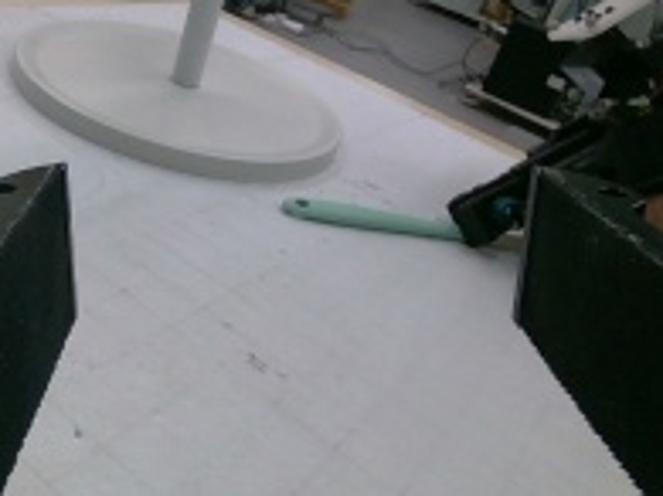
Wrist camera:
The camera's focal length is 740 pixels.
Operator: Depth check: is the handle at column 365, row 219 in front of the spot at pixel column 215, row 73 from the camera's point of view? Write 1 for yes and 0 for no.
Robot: 1
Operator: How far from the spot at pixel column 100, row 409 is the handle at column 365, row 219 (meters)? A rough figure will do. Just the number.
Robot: 0.20
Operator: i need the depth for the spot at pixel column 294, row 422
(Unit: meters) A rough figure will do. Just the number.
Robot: 0.25
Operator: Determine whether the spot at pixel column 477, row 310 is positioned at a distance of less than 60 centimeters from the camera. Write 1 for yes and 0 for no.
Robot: 1
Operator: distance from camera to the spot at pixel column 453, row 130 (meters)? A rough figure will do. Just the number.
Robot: 0.60
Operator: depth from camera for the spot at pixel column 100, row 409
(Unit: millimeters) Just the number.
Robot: 219
